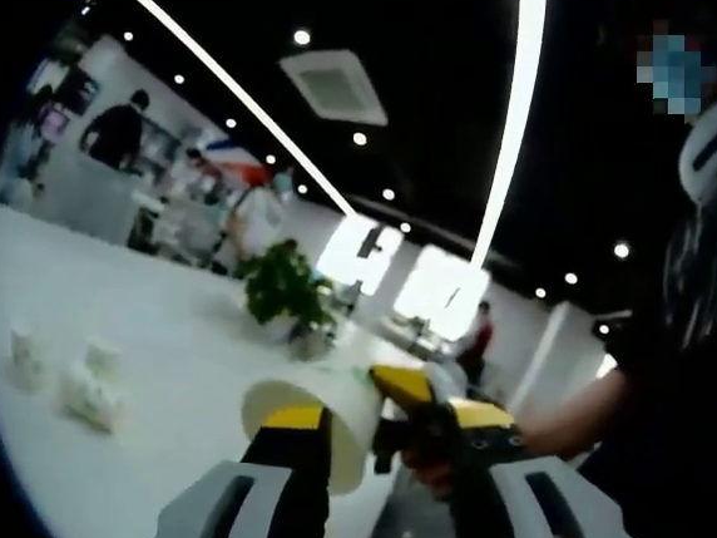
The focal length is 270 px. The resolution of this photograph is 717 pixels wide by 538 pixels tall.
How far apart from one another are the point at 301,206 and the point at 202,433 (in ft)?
21.459

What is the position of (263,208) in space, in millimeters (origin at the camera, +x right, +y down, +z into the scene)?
(-580, -372, 1537)

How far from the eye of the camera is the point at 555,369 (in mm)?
3407

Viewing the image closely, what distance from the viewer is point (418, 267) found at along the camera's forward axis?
5340 mm

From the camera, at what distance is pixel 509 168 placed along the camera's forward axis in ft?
6.428

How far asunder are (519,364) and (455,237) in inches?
106.73

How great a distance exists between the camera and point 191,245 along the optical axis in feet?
7.316

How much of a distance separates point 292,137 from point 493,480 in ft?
16.166

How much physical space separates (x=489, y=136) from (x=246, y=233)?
7.726ft

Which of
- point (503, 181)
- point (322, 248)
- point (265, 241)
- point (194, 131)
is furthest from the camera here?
point (322, 248)

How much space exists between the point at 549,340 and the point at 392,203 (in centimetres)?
383.9

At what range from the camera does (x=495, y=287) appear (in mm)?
4755

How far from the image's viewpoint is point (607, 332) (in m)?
3.216

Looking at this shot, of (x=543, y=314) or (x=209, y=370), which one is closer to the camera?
(x=209, y=370)

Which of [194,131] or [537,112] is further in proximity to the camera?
[194,131]

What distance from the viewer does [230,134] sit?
173.56 inches

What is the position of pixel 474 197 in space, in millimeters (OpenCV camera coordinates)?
(1567, -1008, 3338)

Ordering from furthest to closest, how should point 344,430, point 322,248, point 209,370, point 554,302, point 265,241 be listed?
point 322,248, point 554,302, point 265,241, point 209,370, point 344,430

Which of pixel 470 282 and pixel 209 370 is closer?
pixel 209 370

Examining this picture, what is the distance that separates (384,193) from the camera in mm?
4690

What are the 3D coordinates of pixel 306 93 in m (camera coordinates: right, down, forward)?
(-0.566, -1.797, 2.272)

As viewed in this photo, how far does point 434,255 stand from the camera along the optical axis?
17.503 feet

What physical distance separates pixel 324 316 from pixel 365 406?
0.755m
